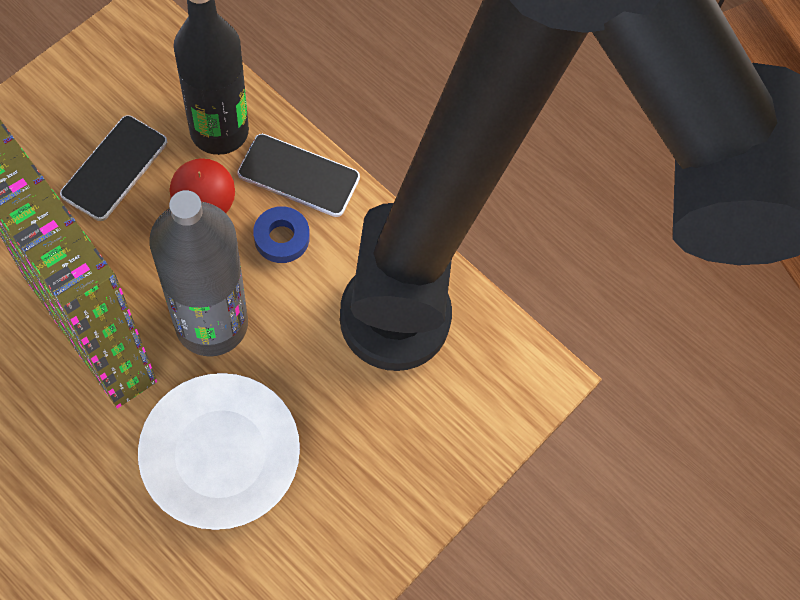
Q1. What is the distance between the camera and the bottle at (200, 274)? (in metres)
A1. 1.18 m

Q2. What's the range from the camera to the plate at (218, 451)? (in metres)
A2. 1.35 m

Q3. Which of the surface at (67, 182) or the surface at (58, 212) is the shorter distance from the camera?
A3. the surface at (58, 212)

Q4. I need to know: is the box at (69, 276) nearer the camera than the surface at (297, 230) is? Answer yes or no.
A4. yes

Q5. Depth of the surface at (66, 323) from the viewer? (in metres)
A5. 1.20 m

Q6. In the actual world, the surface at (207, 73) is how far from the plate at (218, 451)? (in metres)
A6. 0.43 m

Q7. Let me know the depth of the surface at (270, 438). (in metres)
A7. 1.36 m

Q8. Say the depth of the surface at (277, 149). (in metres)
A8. 1.50 m

